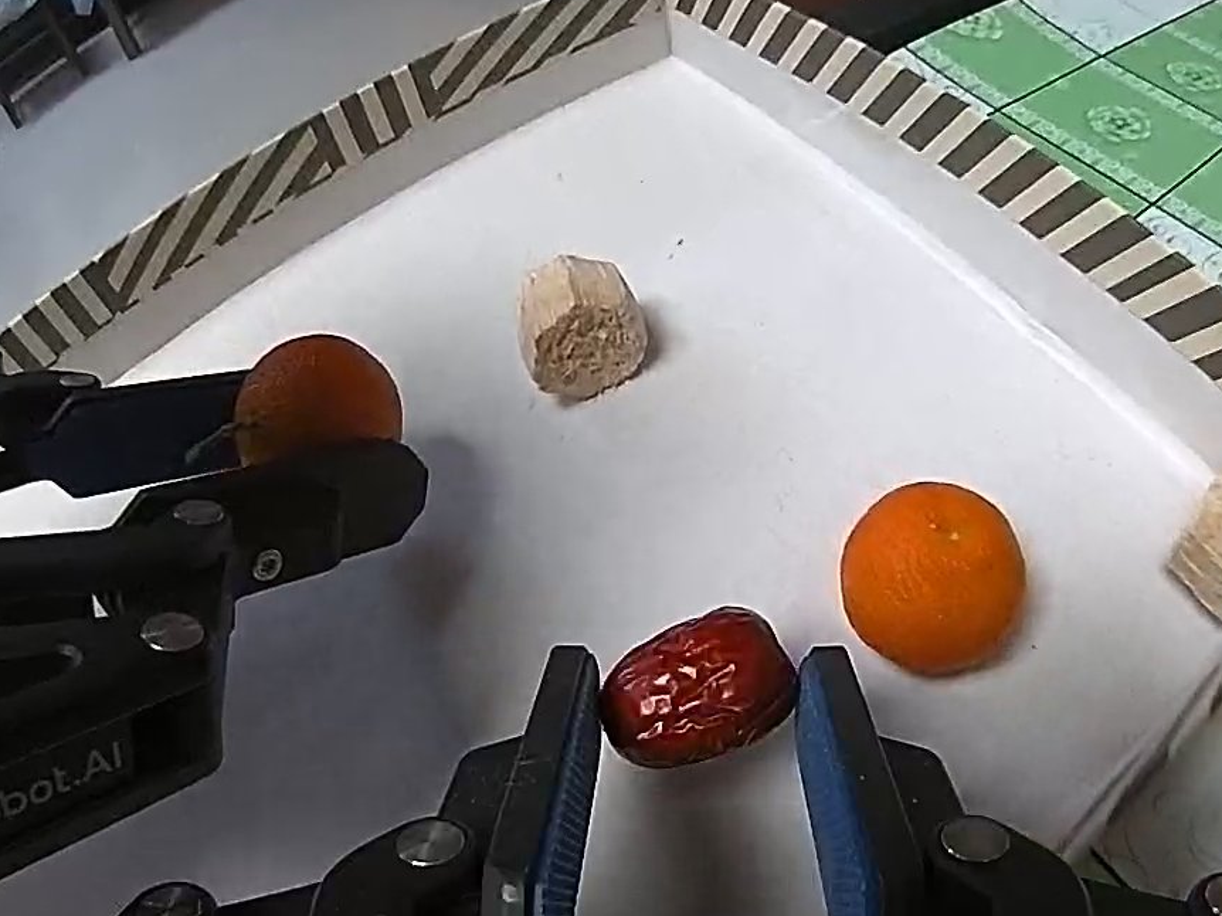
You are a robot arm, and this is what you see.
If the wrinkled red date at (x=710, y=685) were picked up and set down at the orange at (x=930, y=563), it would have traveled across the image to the right.
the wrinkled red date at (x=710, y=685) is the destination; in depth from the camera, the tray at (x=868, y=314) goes closer
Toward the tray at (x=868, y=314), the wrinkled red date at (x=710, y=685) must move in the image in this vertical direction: up.
